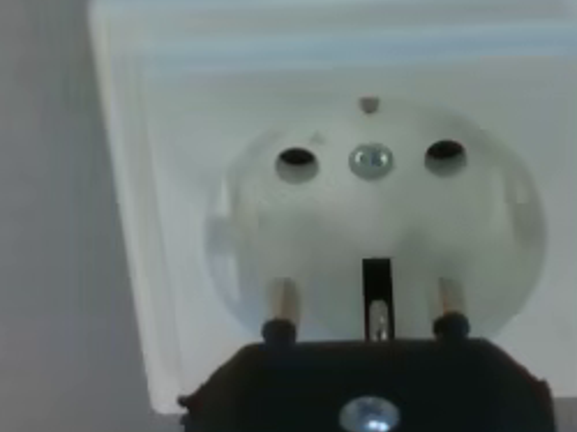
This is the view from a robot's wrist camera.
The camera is 0.184 m above the table.
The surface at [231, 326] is 0.050 m above the table.
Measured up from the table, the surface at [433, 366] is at 0.086 m.
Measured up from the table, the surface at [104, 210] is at 0.000 m.
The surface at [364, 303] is 0.039 m above the table.
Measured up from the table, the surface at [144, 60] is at 0.049 m.
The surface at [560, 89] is 0.049 m above the table.
